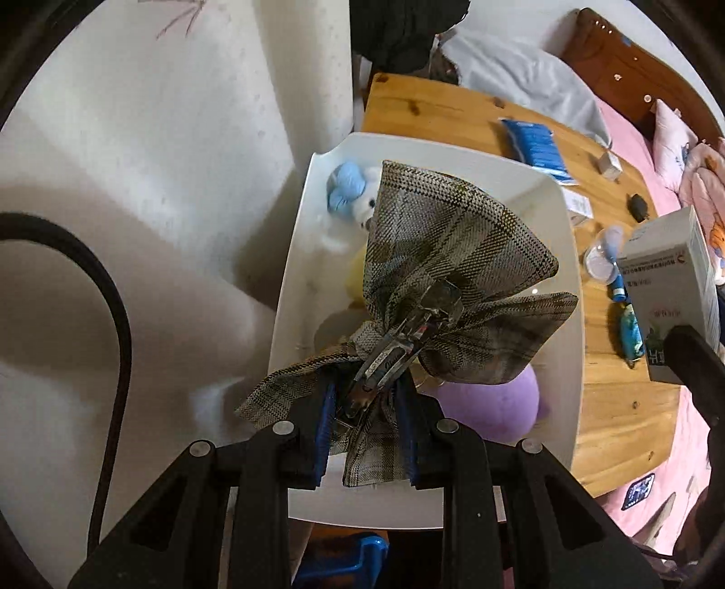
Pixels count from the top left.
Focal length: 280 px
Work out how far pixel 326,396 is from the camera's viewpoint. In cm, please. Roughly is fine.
9cm
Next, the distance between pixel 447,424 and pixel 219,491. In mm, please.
68mm
